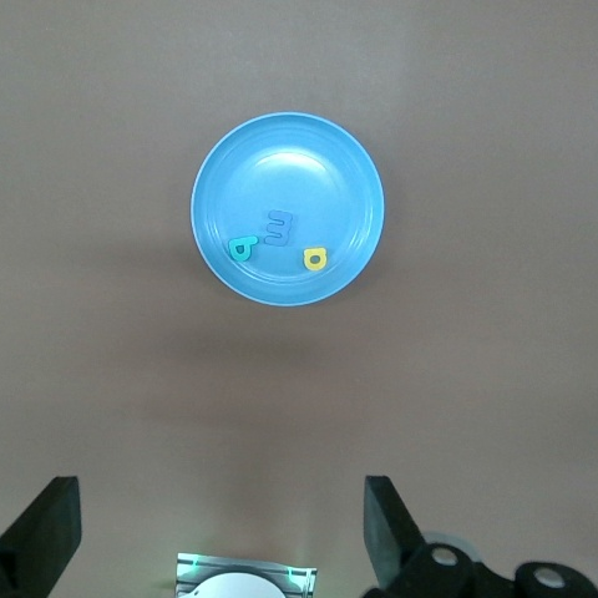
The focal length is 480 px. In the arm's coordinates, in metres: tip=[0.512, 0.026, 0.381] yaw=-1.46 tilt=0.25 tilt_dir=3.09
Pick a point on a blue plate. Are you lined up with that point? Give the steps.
Blue plate: pixel (288, 193)
Where the gripper would land: (258, 245)
Gap right in the picture ≈ 0.033 m
Gap up in the picture ≈ 0.054 m
Picture right, in the arm's axes = (cos(yaw), sin(yaw)) = (cos(-1.46), sin(-1.46)) = (0.111, -0.994)
Picture up, in the arm's axes = (-sin(yaw), cos(yaw)) = (0.994, 0.111)
Move = gap right × picture right + gap up × picture up = 0.033 × (0.111, -0.994) + 0.054 × (0.994, 0.111) = (0.057, -0.027) m
Target = tip + move = (0.512, 0.026) + (0.057, -0.027) = (0.569, -0.001) m
Distance to move = √(0.057² + (-0.027)²) = 0.063 m
Lined up (within 0.02 m)? 0.063 ≥ 0.02, so no
